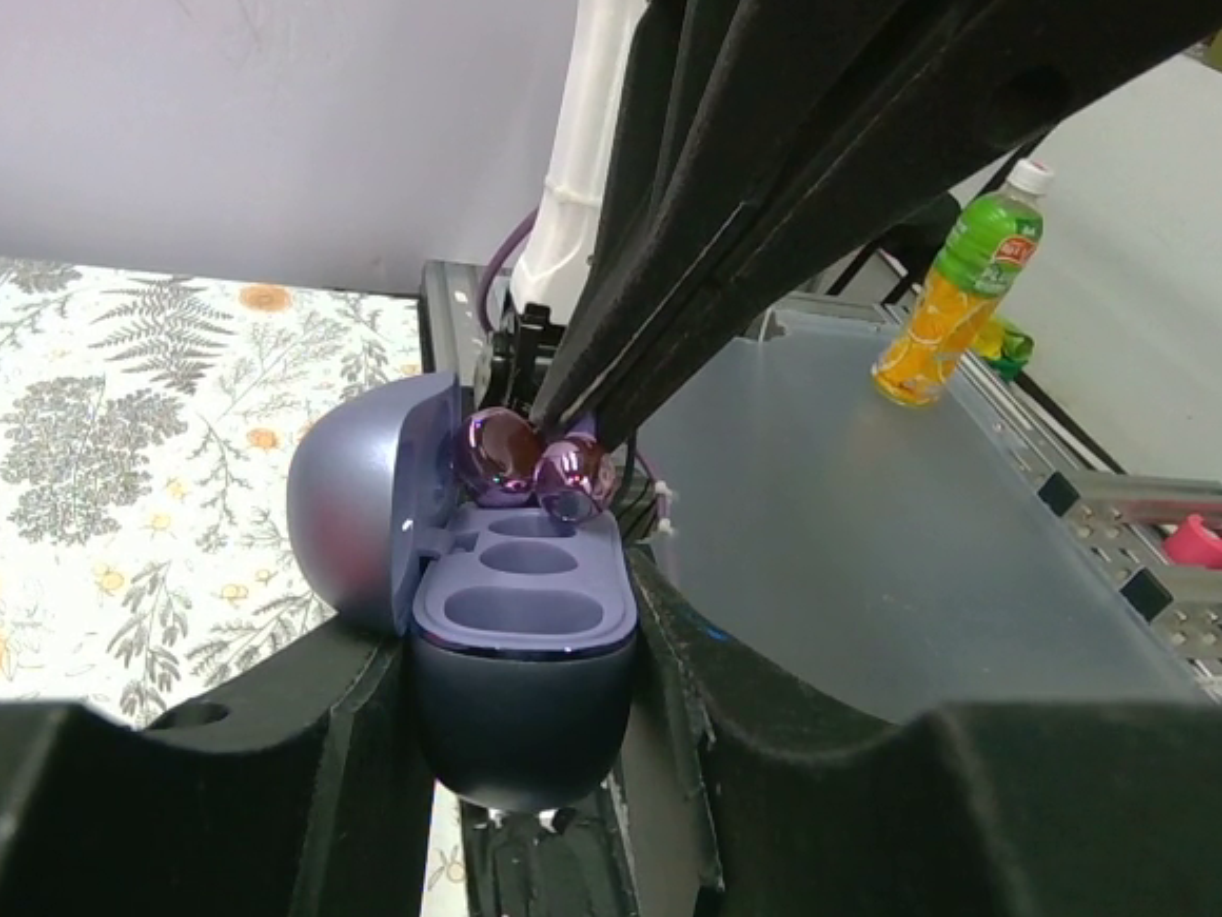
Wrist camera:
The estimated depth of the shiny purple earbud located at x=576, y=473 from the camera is 5 in.
